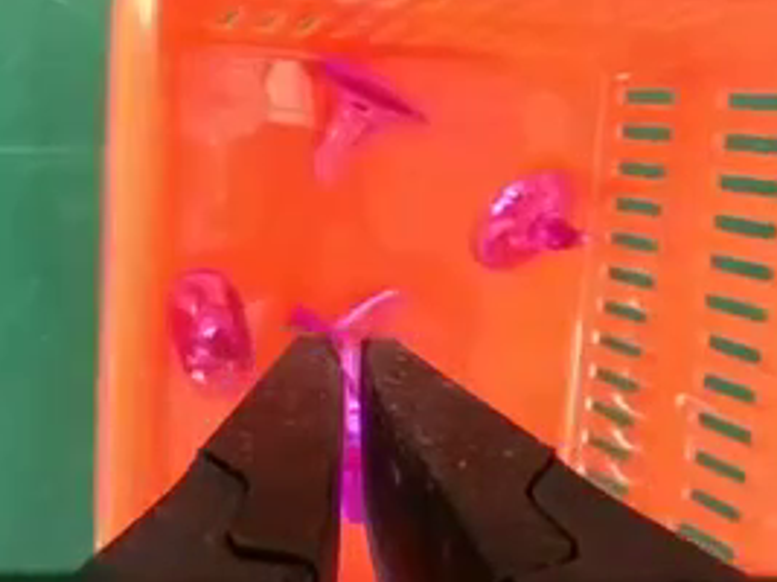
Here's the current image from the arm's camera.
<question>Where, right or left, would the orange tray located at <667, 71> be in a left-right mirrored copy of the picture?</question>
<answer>left</answer>
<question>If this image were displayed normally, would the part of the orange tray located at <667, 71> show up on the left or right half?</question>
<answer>right</answer>
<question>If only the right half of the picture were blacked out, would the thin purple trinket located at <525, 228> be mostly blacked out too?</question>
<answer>yes</answer>
